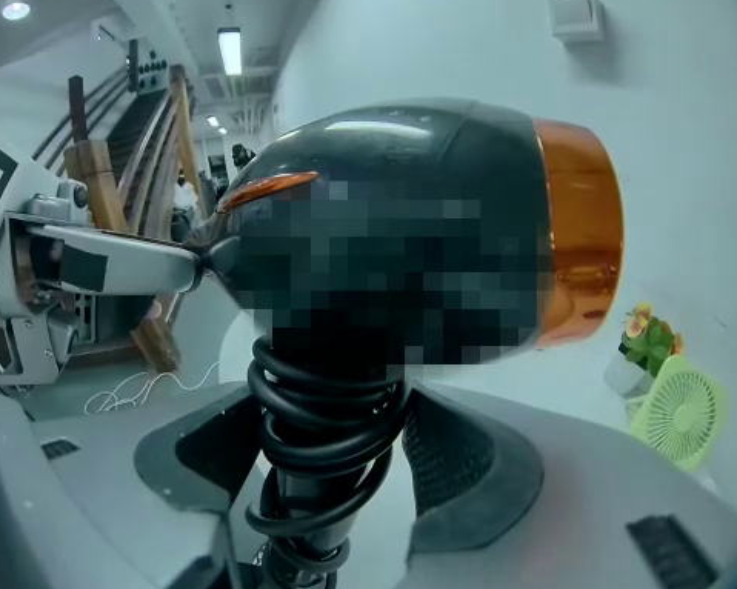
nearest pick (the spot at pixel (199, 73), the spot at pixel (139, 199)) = spot at pixel (139, 199)
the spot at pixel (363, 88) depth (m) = 0.81
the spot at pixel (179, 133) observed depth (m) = 1.79
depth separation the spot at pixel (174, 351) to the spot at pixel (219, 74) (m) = 0.89
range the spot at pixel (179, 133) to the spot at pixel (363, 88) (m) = 2.58
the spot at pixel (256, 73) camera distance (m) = 2.27
